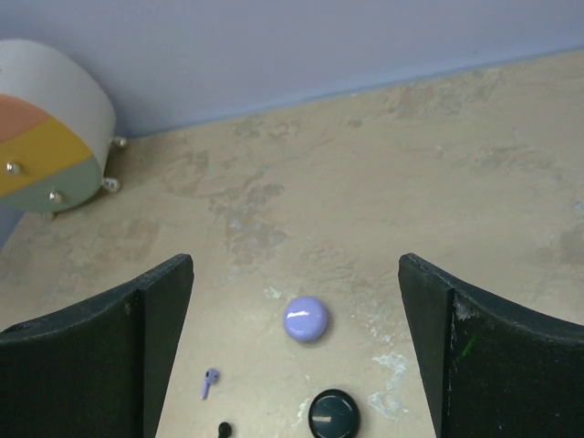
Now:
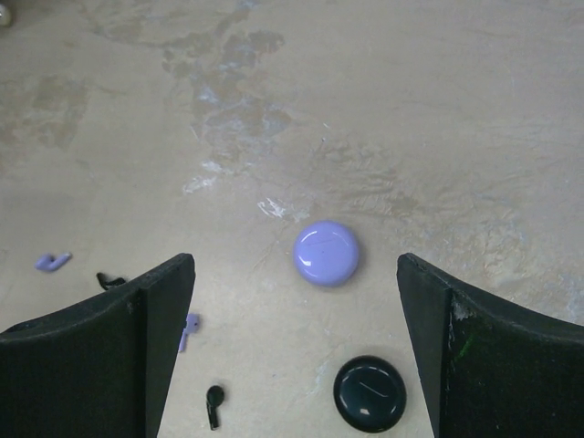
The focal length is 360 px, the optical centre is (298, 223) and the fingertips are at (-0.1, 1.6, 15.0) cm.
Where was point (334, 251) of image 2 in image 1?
[312, 316]
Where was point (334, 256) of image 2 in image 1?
[312, 320]
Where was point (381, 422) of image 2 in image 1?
[341, 436]
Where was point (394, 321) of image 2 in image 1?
[353, 365]
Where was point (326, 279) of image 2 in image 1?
[306, 336]
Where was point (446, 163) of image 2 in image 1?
[386, 255]
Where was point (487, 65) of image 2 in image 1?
[409, 194]
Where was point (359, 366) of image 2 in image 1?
[327, 396]
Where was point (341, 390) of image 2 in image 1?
[313, 413]
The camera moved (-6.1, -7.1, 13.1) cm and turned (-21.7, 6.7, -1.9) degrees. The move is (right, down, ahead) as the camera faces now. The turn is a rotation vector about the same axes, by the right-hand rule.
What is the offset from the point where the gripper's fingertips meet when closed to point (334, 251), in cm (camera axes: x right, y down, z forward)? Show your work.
Same point in image 1: (312, 316)
Lens distortion: small
Corrected for the turn = (312, 316) rotated by (21.7, -6.7, 1.9) degrees = (269, 177)
Shift in y = 177 - 251 = -74 px
Pixels from centre = 177 - 223 = -46 px
Depth = (focal length · move down - pixels from centre · move ahead) / shift = (360 · (-7.1) - (-46) · 13.1) / (-74) = (-2556 - (-602.6)) / (-74) = -1953.4 / (-74) = 26.4 cm
Right of the camera = (x - centre x) · depth / focal length = (334 - 298) · 26.4 / 360 = 2.6 cm
Down from the camera = (y - centre y) · depth / focal length = (251 - 223) · 26.4 / 360 = 2.1 cm
Offset = (right, down, depth) - fingertips = (2.6, 2.1, 26.4) - (-0.1, 1.6, 15.0) = (2.7, 0.5, 11.4) cm
Is that point where the fingertips would close? no
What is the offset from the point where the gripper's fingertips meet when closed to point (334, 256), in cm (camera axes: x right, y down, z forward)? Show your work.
Same point in image 1: (312, 320)
Lens distortion: small
Corrected for the turn = (312, 320) rotated by (21.7, -6.7, 1.9) degrees = (269, 181)
Shift in y = 181 - 256 = -75 px
Pixels from centre = 181 - 223 = -42 px
Depth = (focal length · move down - pixels from centre · move ahead) / shift = (360 · (-7.1) - (-42) · 13.1) / (-75) = (-2556 - (-550.2)) / (-75) = -2005.8 / (-75) = 26.7 cm
Right of the camera = (x - centre x) · depth / focal length = (334 - 298) · 26.7 / 360 = 2.7 cm
Down from the camera = (y - centre y) · depth / focal length = (256 - 223) · 26.7 / 360 = 2.4 cm
Offset = (right, down, depth) - fingertips = (2.7, 2.4, 26.7) - (-0.1, 1.6, 15.0) = (2.8, 0.8, 11.7) cm
Is that point where the fingertips would close? no
